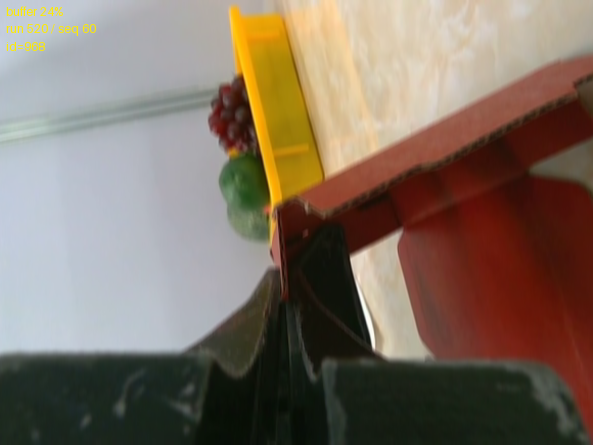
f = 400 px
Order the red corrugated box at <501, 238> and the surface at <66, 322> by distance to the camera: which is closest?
red corrugated box at <501, 238>
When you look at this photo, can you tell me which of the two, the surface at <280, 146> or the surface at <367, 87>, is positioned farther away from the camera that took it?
surface at <280, 146>
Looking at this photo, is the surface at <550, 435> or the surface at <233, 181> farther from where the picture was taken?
surface at <233, 181>
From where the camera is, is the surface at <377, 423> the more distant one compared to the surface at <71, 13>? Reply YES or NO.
NO
